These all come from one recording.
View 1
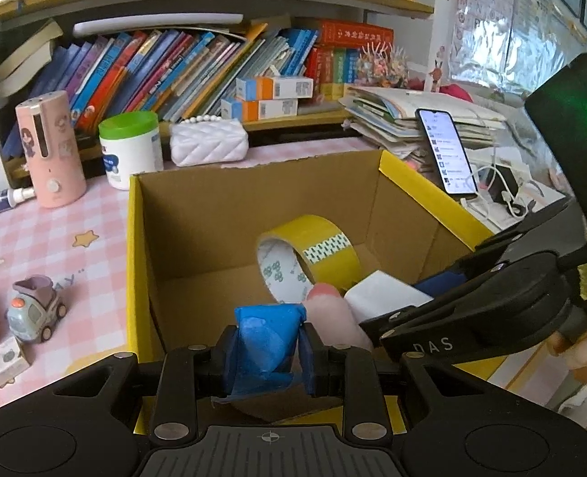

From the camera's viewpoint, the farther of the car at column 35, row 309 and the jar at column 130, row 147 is the jar.
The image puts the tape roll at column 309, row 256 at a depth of 25.1 centimetres.
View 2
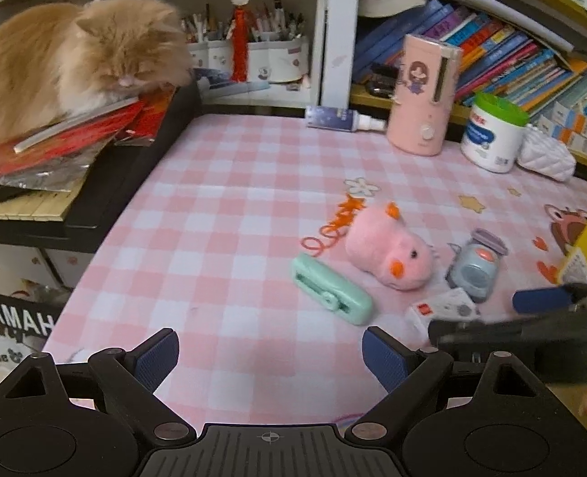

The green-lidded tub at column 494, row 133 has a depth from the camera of 41.8 centimetres.
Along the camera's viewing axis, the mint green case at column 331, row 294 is 24.0 centimetres out.
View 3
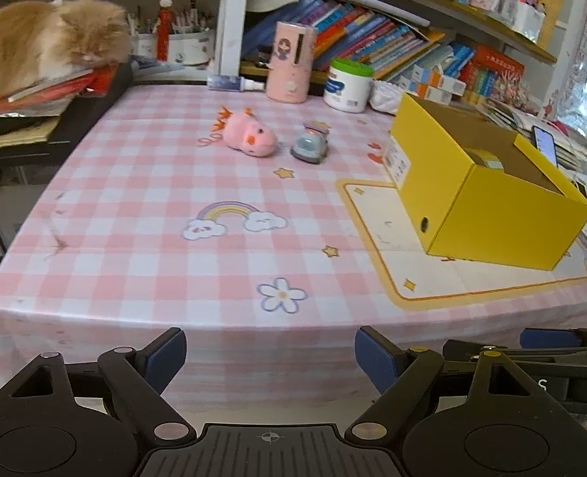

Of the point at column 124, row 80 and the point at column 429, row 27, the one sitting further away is the point at column 429, row 27.
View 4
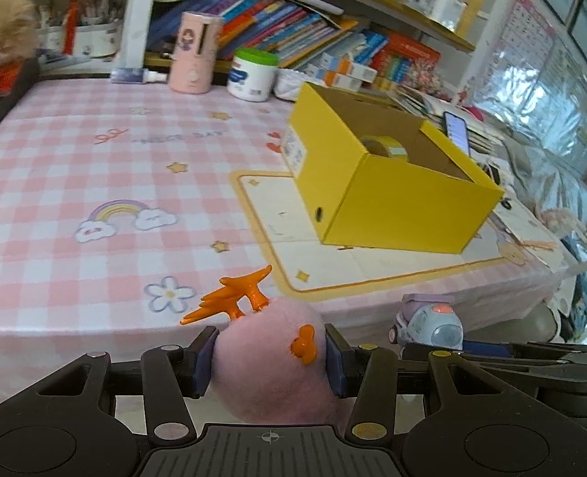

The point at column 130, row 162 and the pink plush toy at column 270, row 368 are 37.1 centimetres apart.
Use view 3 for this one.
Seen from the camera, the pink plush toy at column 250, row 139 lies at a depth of 43.4 centimetres.
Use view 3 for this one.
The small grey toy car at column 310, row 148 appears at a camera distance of 45.6 centimetres.
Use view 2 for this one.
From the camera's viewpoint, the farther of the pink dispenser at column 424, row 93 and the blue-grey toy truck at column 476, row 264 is the pink dispenser.
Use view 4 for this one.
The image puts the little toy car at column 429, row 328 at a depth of 20.8 centimetres.
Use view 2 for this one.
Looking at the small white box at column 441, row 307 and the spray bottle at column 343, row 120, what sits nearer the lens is the small white box.
